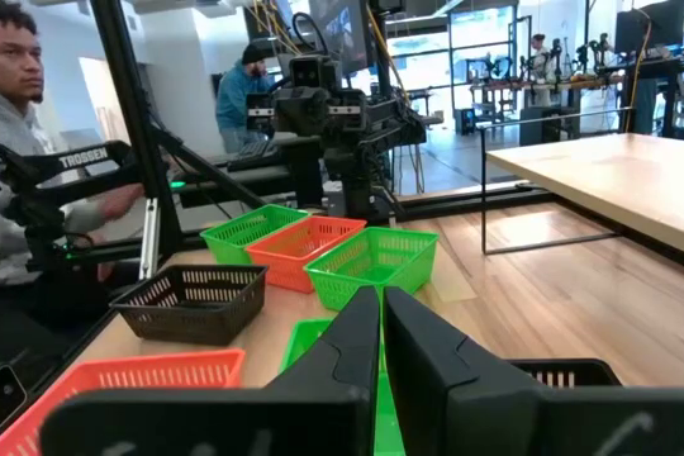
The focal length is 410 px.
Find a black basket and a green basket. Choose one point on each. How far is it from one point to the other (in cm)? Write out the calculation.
Black basket: at (189, 290), depth: about 55.7 cm
Green basket: at (253, 227), depth: about 71.2 cm
Difference in the image plane: about 10.2 cm
Depth difference = 71.2 - 55.7 = 15.5 cm
Distance = sqrt(difference in the image plane^2 + depth difference^2) = sqrt(10.2^2 + 15.5^2) = 18.6 cm
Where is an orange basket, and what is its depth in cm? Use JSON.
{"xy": [205, 369], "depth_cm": 33.6}
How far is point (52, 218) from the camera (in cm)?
73.9
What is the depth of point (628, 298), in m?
0.446
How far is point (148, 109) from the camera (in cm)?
69.5
